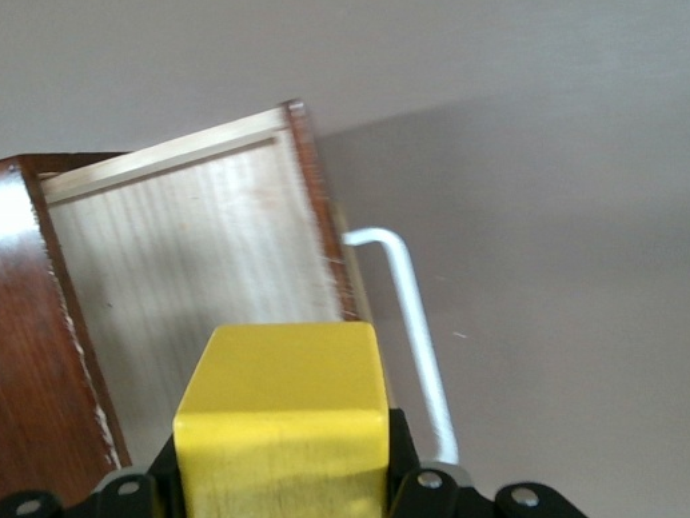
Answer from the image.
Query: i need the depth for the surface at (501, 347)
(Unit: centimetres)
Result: 46.6 centimetres
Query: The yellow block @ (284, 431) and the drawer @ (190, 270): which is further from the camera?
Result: the drawer
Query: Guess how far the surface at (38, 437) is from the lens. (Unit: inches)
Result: 10.3 inches
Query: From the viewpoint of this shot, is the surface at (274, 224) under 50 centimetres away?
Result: yes
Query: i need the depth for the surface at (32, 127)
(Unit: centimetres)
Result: 47.8 centimetres
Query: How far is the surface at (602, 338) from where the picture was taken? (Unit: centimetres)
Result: 45.3 centimetres
